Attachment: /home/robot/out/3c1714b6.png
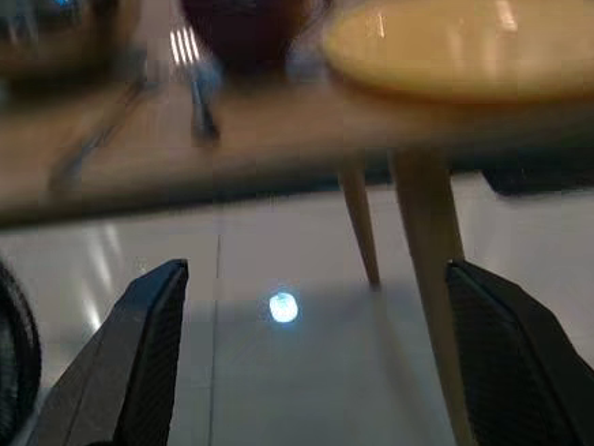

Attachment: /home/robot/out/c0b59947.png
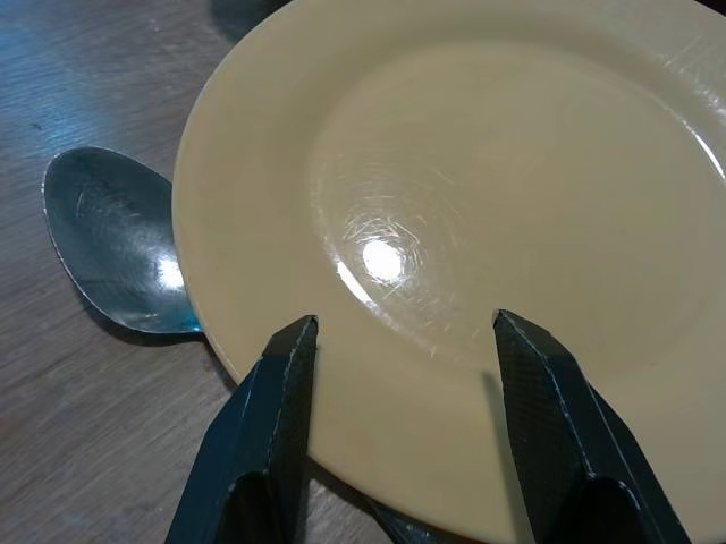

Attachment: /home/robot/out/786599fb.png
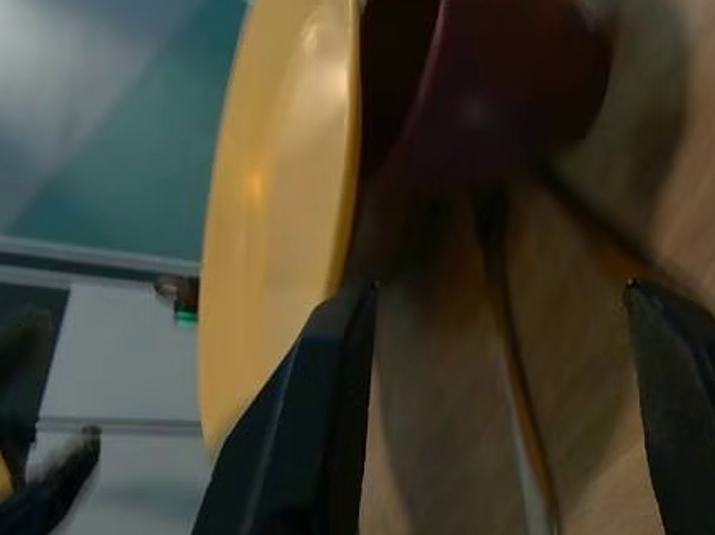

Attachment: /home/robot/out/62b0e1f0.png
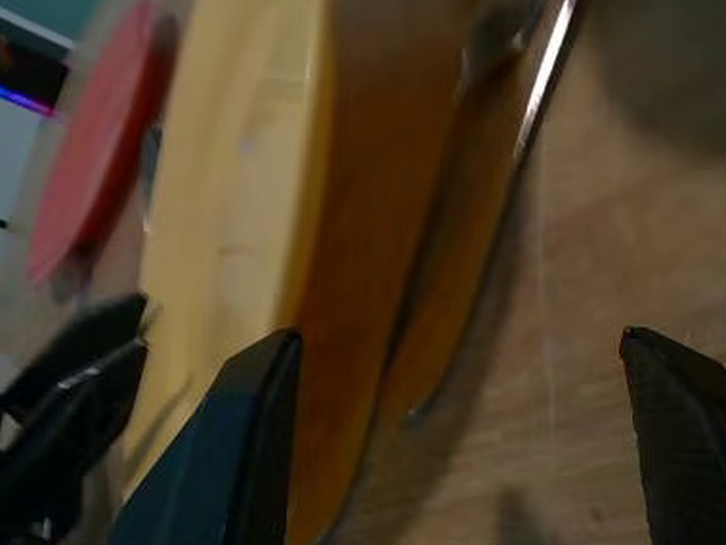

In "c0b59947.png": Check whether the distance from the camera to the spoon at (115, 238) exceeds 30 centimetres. No.
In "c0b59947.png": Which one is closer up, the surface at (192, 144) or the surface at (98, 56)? The surface at (192, 144).
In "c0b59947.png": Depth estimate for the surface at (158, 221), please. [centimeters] ~14.3 centimetres.
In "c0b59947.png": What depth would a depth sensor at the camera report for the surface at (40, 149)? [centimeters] ~16.9 centimetres.
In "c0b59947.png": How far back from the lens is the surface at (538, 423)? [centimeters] ~8.2 centimetres.
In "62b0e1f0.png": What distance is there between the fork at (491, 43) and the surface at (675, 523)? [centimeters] ~12.5 centimetres.
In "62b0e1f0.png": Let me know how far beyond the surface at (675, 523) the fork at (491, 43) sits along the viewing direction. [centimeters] ~9.3 centimetres.
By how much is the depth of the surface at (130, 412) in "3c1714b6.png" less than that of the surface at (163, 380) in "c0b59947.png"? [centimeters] 6.6 centimetres.
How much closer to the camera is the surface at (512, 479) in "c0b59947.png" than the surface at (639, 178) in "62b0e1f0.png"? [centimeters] 3.8 centimetres.
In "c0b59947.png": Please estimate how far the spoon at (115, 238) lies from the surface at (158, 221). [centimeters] ~1.3 centimetres.
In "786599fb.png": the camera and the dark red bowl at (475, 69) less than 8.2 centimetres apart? No.
